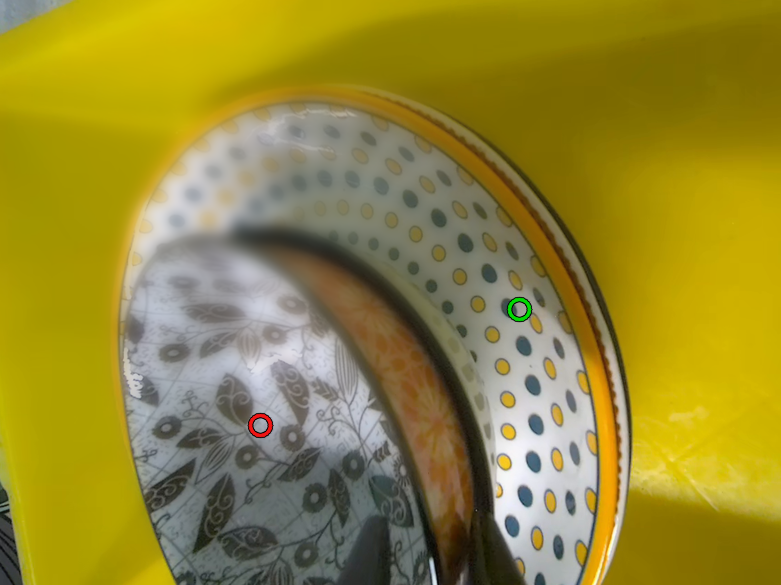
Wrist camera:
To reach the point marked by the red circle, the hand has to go left.
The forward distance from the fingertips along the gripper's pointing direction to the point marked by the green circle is 2.4 inches.
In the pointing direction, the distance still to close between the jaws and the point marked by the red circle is 2.1 inches.
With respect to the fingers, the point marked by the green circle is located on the right.
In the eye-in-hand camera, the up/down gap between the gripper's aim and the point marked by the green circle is 0.6 inches up.
